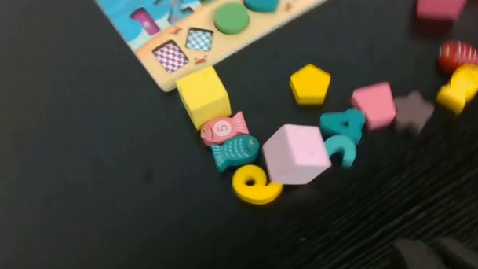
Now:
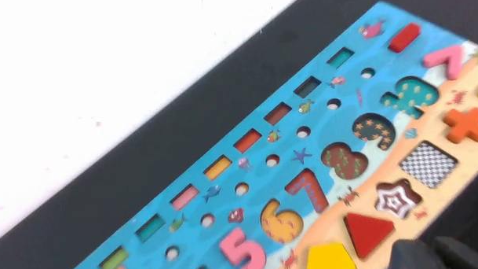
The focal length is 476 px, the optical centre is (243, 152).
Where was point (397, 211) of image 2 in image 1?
out of view
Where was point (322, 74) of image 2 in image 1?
out of view
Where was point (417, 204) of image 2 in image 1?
out of view
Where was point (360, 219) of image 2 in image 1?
out of view
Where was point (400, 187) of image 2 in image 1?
out of view
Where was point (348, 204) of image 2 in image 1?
out of view
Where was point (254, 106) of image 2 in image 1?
out of view
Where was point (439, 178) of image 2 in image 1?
out of view
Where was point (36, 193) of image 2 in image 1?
out of view
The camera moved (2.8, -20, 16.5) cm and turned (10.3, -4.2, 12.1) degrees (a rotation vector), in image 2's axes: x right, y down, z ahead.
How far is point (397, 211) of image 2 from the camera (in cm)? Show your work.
Same point in image 1: out of view, so can't triangulate
Estimated depth ≈ 35.8 cm
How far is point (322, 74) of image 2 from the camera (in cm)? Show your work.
Same point in image 1: out of view, so can't triangulate
Estimated depth ≈ 45.8 cm
